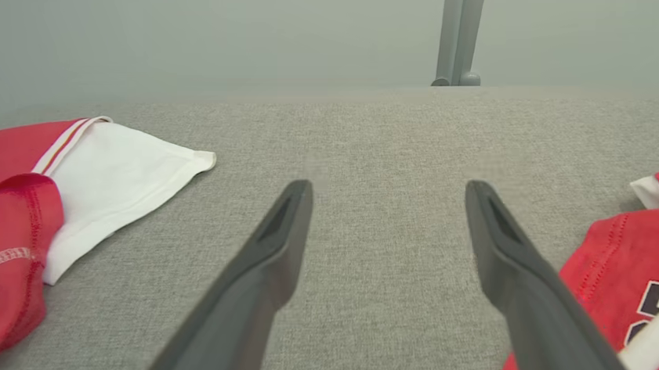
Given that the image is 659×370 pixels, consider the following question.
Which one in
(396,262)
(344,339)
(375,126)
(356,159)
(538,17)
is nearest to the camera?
(344,339)

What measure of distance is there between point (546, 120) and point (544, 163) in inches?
2.83

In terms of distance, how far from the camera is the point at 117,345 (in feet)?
0.62

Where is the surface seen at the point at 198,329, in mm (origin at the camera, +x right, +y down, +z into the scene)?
(-22, 24, 68)

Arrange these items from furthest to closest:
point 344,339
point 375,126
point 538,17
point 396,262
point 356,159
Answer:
1. point 538,17
2. point 375,126
3. point 356,159
4. point 396,262
5. point 344,339

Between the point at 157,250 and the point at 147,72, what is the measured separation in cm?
56.7

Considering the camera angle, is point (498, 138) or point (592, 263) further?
point (498, 138)

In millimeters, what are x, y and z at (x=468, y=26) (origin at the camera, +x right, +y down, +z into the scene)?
(241, -277, 632)

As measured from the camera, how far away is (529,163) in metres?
0.26

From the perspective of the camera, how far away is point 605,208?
8.84 inches

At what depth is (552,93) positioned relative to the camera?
0.37 meters

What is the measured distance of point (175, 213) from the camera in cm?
25.0

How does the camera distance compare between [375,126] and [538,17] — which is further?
[538,17]

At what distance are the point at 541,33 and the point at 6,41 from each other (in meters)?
0.91

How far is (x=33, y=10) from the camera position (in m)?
0.63

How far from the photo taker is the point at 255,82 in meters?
0.70

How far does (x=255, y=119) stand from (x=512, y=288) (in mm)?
294

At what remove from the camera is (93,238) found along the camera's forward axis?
0.23 meters

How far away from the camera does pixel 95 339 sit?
0.19 metres

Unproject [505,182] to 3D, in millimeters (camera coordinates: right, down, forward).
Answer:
(120, -2, 249)

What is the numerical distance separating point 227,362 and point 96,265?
0.19m

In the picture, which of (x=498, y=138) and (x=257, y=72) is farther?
(x=257, y=72)

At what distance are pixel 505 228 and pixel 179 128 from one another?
30.5 centimetres
